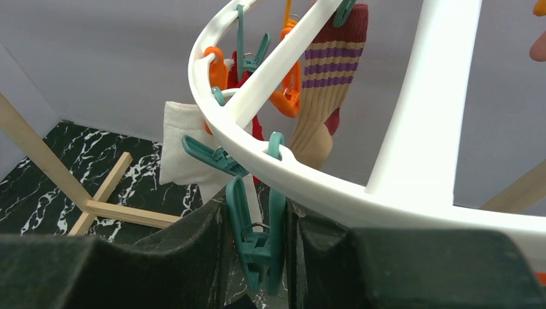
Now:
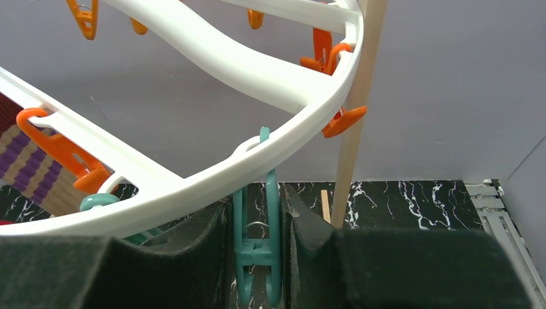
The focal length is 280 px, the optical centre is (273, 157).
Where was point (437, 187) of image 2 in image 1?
hidden
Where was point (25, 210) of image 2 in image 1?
[83, 153]
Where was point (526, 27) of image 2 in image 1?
out of view
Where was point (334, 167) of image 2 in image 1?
hidden
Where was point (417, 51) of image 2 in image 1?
out of view
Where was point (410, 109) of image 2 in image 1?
[530, 143]
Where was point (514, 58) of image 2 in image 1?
out of view
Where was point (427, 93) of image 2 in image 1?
out of view
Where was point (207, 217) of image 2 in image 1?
on the gripper
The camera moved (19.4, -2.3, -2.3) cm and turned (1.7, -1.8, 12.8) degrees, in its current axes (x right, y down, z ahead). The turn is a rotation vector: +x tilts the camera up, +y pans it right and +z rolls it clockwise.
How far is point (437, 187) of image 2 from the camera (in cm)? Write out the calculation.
In image 1: hidden, so can't triangulate
Estimated depth: about 58.2 cm
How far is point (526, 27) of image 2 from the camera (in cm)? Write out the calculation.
In image 1: out of view, so can't triangulate
Estimated depth: about 35.8 cm
